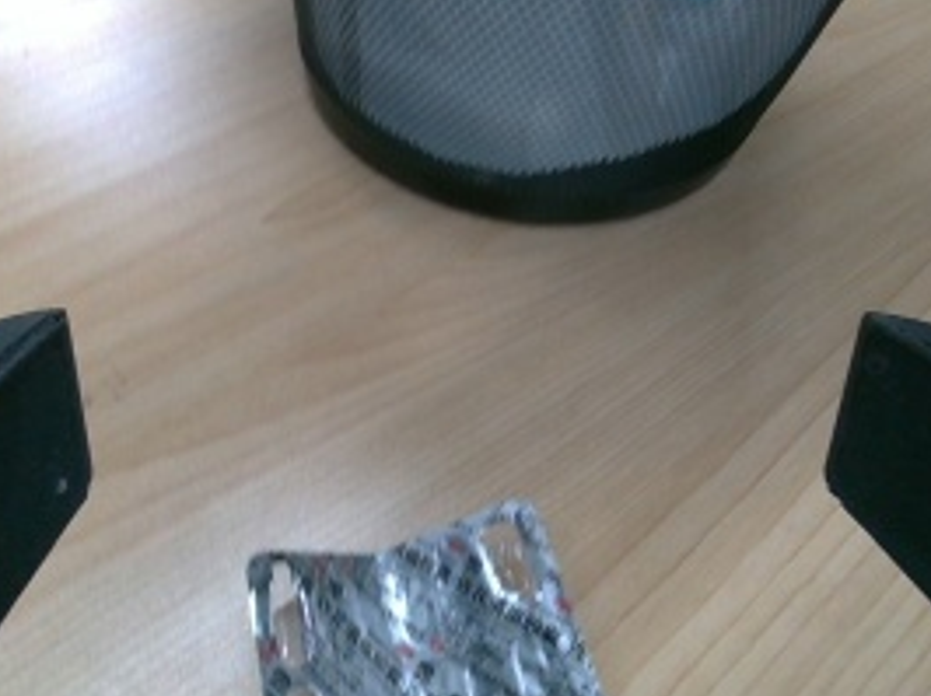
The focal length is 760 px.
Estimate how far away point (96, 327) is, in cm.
23.7
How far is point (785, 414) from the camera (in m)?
0.24
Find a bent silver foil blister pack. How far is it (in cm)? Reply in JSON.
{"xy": [428, 669], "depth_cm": 18.3}
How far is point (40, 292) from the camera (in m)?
0.24
